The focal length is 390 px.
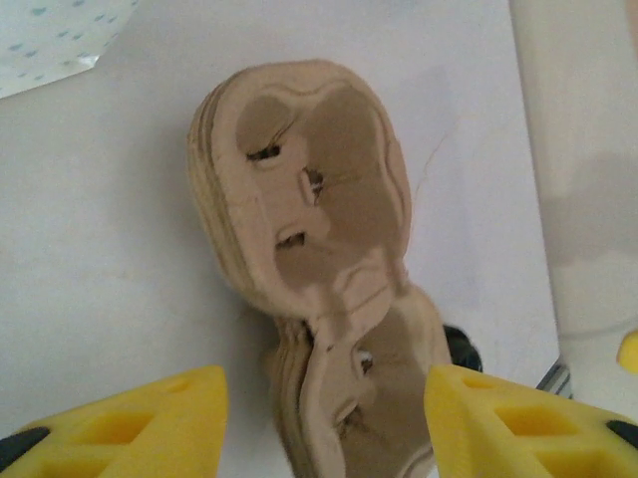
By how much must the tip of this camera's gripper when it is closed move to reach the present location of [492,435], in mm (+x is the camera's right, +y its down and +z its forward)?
(25, -4, -33)

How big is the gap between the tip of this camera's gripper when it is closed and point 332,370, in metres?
0.132

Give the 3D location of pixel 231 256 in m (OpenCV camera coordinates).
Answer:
(-0.033, 0.007, 0.146)

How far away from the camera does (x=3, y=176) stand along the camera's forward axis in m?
0.144

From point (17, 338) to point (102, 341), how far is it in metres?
0.029

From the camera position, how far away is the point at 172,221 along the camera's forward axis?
0.611 feet

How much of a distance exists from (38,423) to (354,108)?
6.66 inches

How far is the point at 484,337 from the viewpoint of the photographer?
39.6 cm

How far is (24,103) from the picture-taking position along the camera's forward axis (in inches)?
5.88

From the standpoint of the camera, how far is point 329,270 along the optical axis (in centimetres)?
17.7

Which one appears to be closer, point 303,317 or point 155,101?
point 303,317

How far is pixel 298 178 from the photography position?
0.211m

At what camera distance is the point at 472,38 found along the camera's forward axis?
428mm

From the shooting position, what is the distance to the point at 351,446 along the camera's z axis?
0.209 m

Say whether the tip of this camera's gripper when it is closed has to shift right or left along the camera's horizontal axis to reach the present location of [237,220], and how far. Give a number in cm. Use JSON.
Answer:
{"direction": "left", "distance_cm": 3.0}

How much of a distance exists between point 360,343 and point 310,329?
84mm

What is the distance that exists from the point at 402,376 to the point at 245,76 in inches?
7.15

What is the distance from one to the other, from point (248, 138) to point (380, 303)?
3.82 inches

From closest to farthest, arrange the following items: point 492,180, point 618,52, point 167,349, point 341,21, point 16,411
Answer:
1. point 16,411
2. point 167,349
3. point 341,21
4. point 492,180
5. point 618,52

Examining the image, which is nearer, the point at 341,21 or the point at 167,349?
the point at 167,349

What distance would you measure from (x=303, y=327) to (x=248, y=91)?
0.314ft

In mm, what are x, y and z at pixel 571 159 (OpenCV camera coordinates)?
(344, -107, 529)

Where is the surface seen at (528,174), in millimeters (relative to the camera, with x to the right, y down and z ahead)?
(276, -84, 514)

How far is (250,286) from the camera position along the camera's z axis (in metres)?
0.147

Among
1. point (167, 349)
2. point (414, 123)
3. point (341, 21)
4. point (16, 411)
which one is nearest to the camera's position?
point (16, 411)

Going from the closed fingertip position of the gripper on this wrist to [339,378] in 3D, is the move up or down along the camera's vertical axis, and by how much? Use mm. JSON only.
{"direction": "down", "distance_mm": 45}

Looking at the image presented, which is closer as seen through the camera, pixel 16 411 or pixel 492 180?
pixel 16 411
